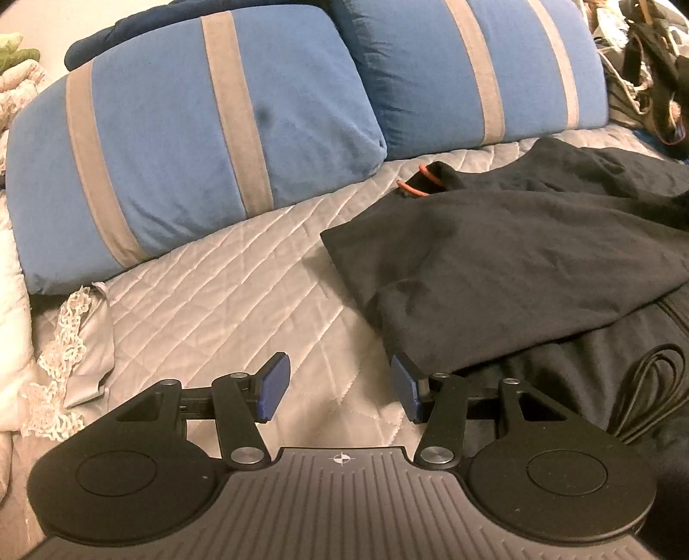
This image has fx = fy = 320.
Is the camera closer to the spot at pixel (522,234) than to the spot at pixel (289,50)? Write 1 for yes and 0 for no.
1
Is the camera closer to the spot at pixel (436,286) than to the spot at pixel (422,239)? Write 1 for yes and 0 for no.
1
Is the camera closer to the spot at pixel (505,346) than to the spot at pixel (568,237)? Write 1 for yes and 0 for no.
1
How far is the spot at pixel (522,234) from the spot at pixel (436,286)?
9.0 centimetres.
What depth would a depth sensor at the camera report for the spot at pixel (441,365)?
17.0 centimetres.
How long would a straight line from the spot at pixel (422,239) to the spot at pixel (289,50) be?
29.7 centimetres.
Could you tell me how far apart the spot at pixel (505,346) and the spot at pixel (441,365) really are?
3.9 centimetres.
